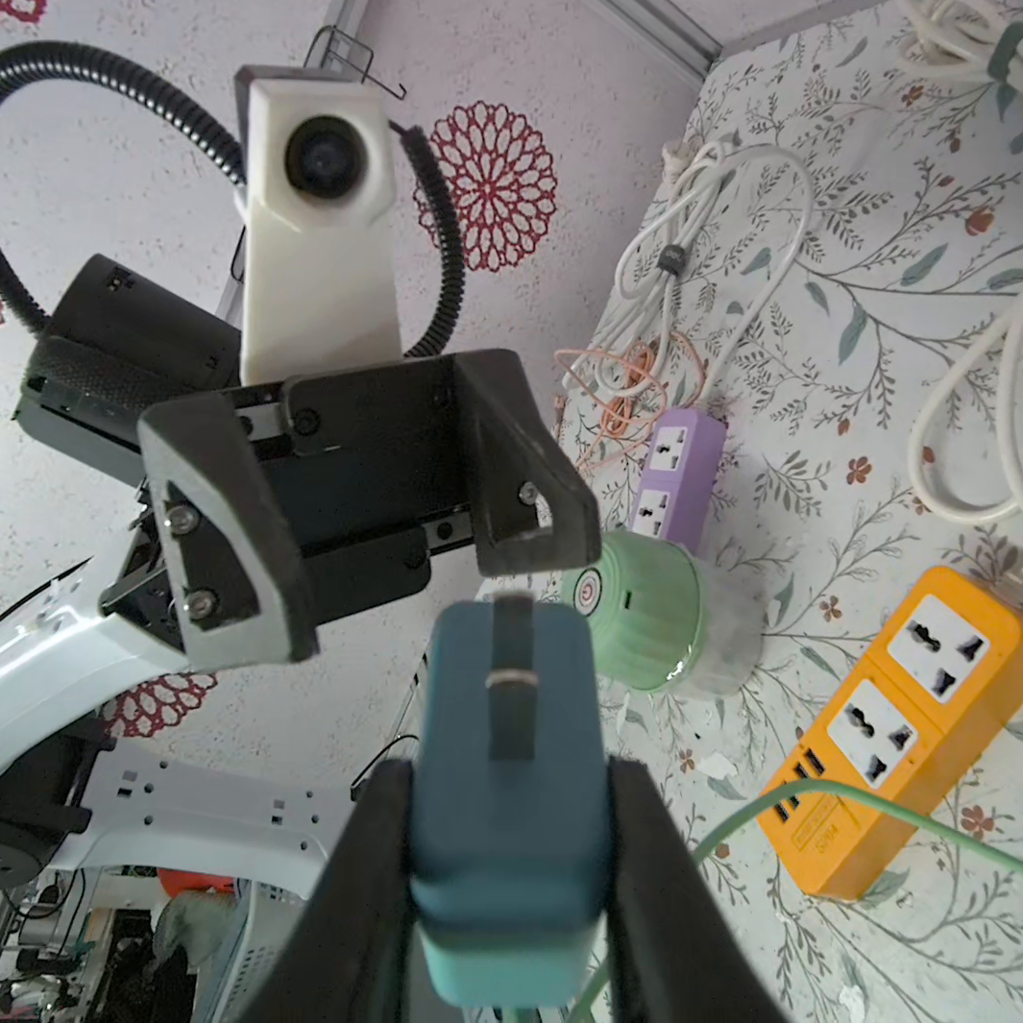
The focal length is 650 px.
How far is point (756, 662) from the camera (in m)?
0.409
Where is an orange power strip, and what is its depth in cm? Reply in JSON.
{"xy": [962, 656], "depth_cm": 28.5}
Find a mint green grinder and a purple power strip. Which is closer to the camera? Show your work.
Mint green grinder: pixel (674, 624), depth ~ 37.7 cm
Purple power strip: pixel (687, 436), depth ~ 49.6 cm
Compare the depths: 37.7 < 49.6
Closer: mint green grinder
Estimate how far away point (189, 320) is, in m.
0.228
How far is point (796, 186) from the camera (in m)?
0.525
